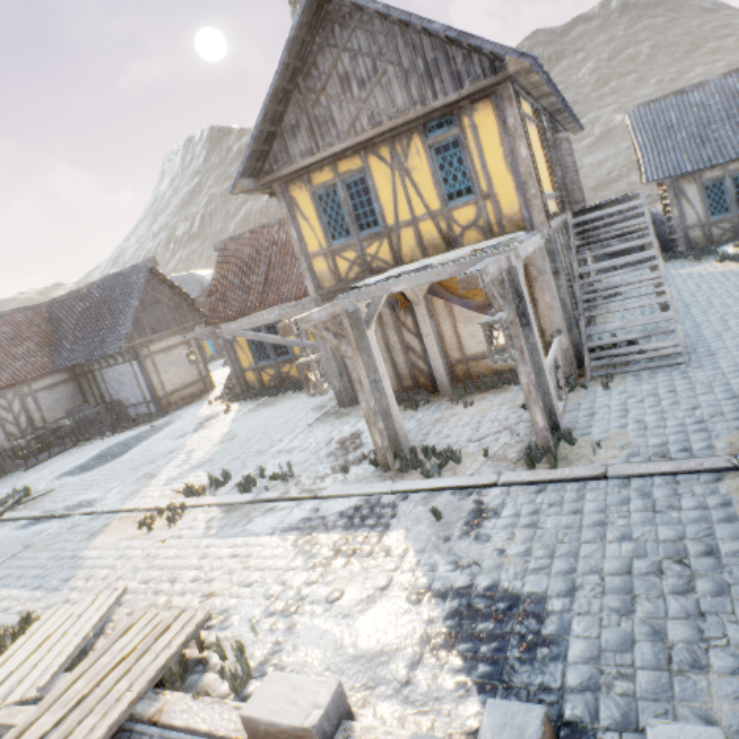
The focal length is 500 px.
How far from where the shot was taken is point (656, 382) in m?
8.51

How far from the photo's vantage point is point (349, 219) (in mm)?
11428

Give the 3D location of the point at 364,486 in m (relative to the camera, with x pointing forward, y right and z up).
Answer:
(8.34, -0.05, -1.83)

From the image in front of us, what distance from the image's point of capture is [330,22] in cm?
983

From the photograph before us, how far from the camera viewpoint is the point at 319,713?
13.3ft

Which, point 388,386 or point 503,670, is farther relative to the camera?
point 388,386

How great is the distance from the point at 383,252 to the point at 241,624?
25.8ft

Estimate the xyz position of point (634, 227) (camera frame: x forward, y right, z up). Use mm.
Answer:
(11028, 6119, 3296)

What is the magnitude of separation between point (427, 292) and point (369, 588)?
688 centimetres

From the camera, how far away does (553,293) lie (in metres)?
9.63

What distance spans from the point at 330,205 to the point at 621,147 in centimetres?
6518

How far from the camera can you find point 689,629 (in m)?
4.04

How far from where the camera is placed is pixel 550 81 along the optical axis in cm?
981

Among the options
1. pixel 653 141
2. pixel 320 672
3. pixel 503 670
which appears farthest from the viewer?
pixel 653 141

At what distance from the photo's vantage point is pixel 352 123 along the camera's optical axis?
10368 mm

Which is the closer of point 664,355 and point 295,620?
point 295,620

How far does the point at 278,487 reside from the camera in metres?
9.66

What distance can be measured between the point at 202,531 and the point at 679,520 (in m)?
7.14

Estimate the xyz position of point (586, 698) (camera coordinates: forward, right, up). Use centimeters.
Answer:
(383, 160, -238)

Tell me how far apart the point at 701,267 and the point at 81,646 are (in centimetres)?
1816

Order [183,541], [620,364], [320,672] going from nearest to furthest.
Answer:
[320,672]
[183,541]
[620,364]

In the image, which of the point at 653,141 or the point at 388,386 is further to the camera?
the point at 653,141

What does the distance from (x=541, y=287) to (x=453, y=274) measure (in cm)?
299
